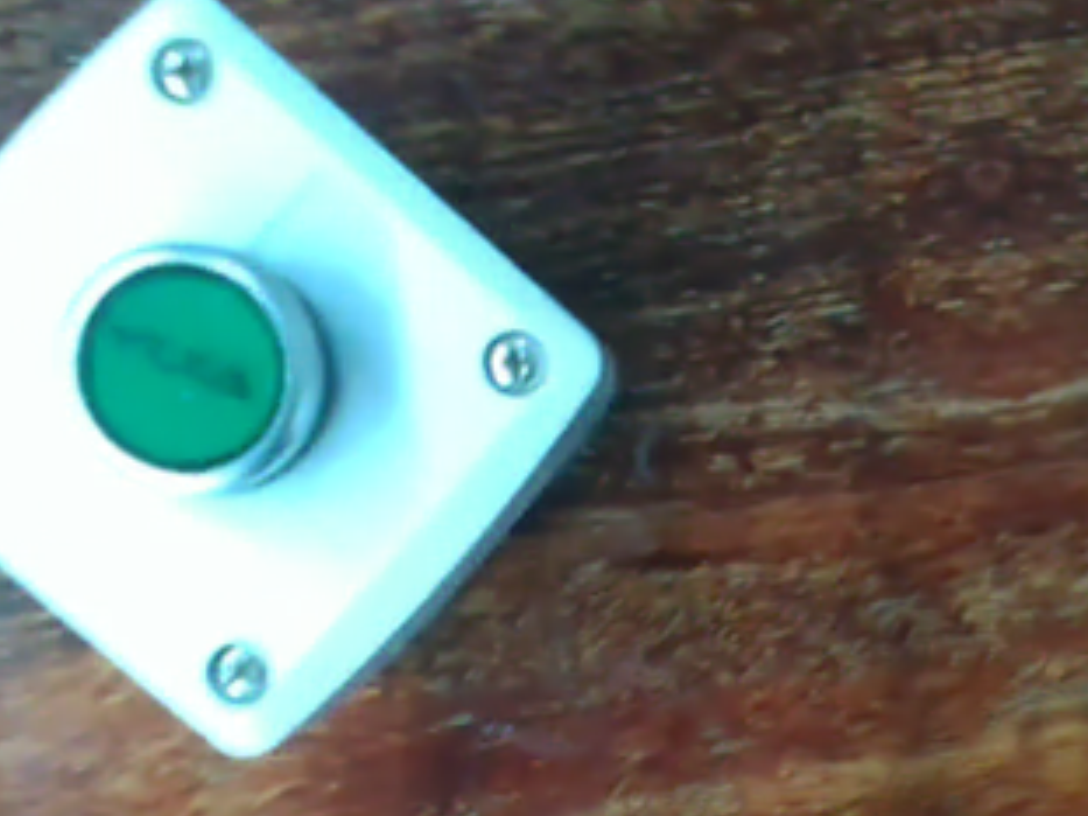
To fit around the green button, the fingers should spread 0.023 m.
